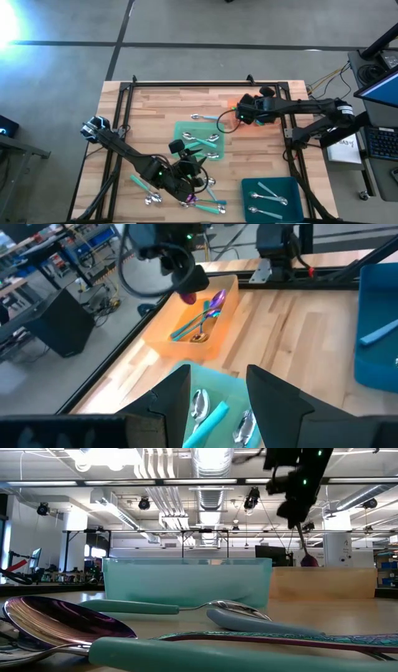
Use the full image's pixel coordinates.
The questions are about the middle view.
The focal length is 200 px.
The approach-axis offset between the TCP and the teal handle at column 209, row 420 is 169 mm.
